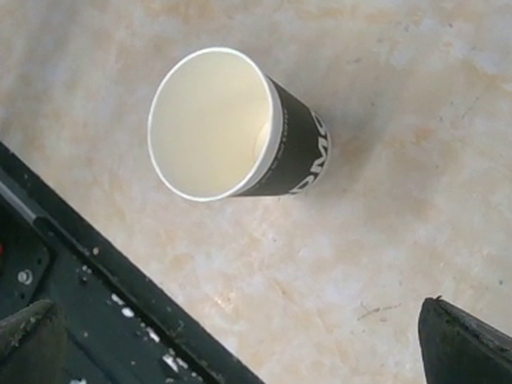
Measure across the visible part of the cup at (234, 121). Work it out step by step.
Actual size ≈ 10.2 cm
Edge pixels: (148, 129), (314, 115)
Apparent size = √((314 − 148)² + (129 − 115)²) = 167 px
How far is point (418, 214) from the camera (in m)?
0.388
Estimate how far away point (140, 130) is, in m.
0.513
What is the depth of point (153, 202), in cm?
50.1
